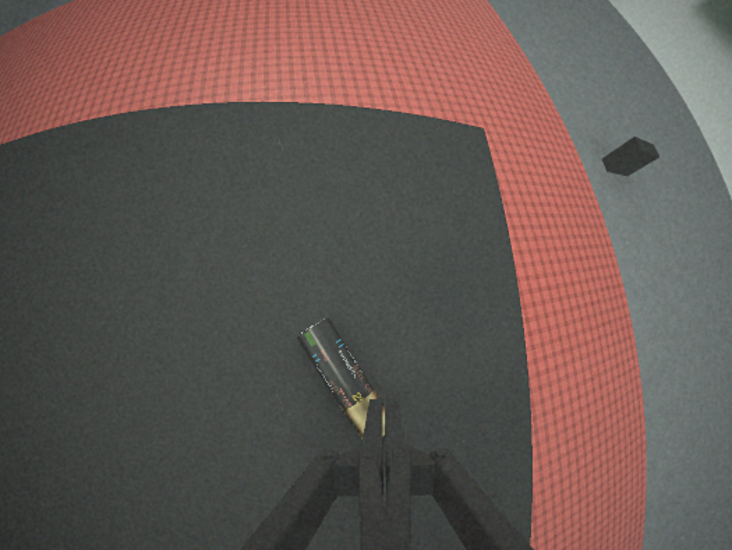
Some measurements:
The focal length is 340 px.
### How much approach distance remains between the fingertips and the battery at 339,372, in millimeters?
11

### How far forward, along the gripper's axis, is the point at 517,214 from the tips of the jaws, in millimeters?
111

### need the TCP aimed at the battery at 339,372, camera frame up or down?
up

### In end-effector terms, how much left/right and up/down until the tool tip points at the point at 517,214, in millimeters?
right: 110, then up: 109

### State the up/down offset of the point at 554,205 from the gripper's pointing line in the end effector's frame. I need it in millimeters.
up: 121

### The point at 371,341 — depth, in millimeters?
201

